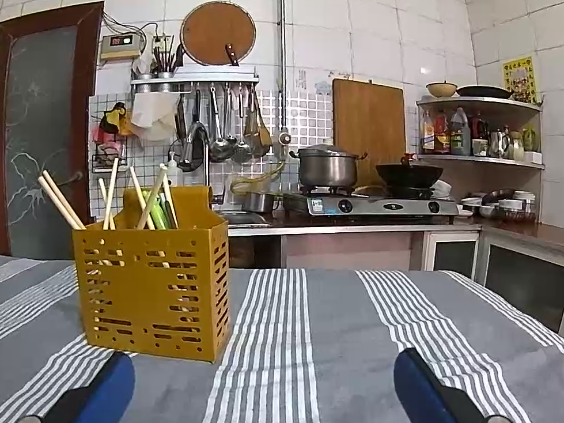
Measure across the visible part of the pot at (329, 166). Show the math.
Actual span: about 17.0 cm
Edge pixels: (328, 144), (328, 187)
Apparent span = 187 - 144 = 43 px
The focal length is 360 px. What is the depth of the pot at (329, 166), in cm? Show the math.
Distance = focal length * actual span / apparent span = 360 * 17.0 / 43 = 142.3 cm
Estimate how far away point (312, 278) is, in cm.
58.6
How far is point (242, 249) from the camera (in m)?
1.259
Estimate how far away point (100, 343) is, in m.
0.349
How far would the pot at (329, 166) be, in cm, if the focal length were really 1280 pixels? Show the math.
Distance = focal length * actual span / apparent span = 1280 * 17.0 / 43 = 506.0 cm
